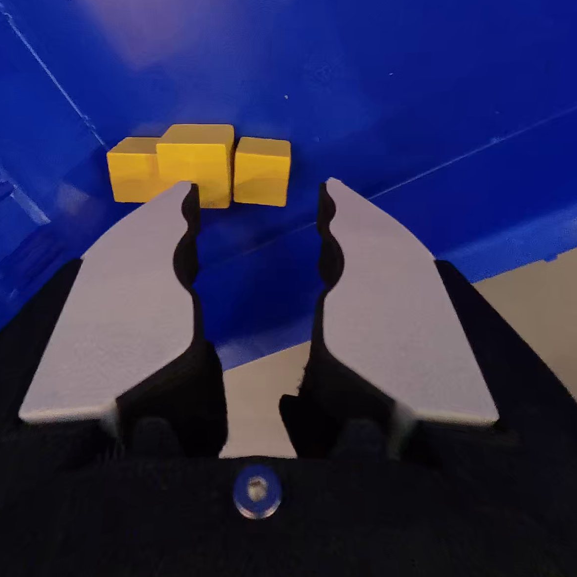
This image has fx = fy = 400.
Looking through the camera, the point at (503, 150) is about 15 centimeters away.
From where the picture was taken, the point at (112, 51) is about 13 centimeters away.
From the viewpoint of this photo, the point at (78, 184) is 14 centimeters away.
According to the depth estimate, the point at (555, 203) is 12 centimeters from the camera.
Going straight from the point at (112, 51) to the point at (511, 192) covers 15 centimeters.
